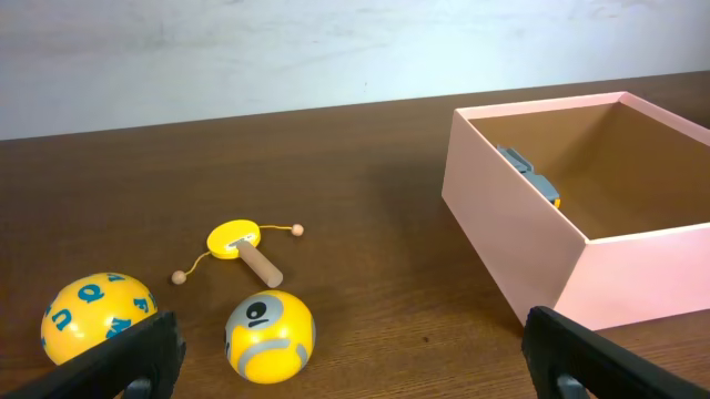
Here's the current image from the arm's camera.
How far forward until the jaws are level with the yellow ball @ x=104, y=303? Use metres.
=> 0.101 metres.
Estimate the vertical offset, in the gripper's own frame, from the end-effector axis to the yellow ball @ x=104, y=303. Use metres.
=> Down 0.084 metres.
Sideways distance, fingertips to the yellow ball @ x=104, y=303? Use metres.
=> Left 0.157 metres.
